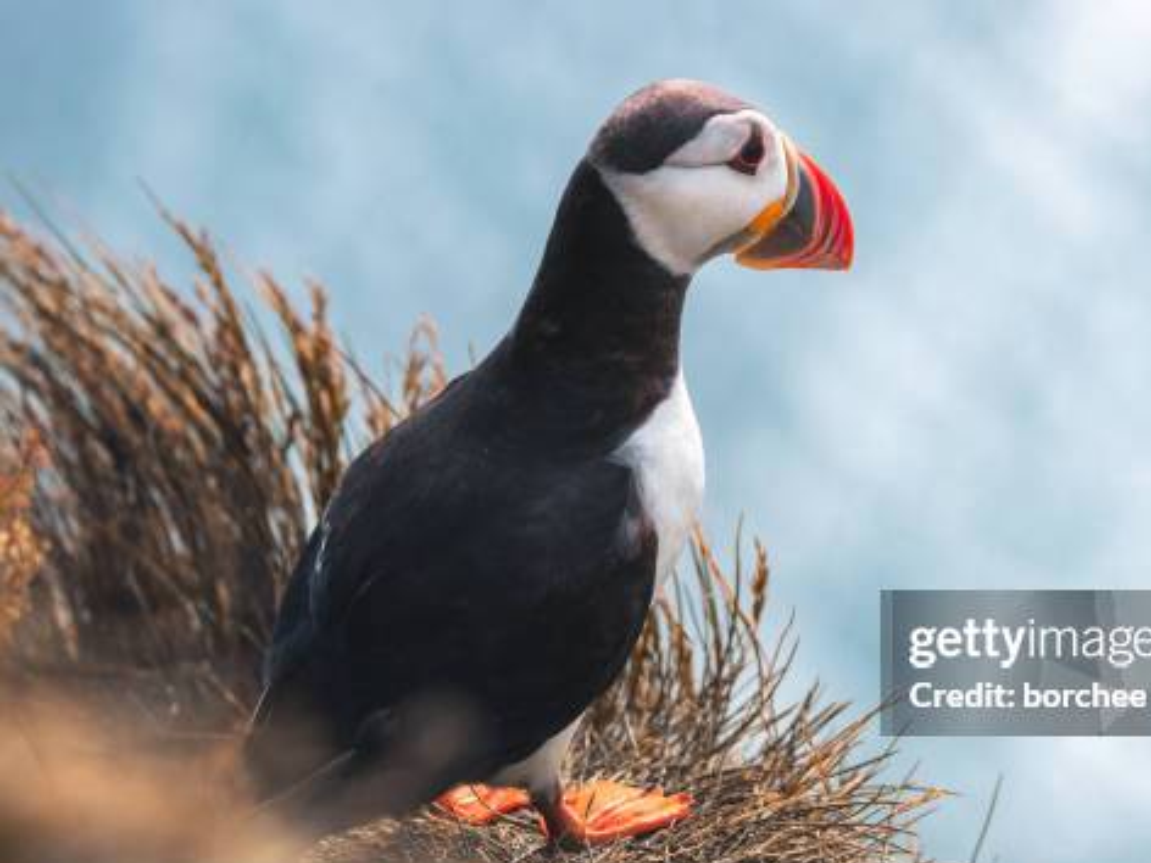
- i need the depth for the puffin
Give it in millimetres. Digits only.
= 776
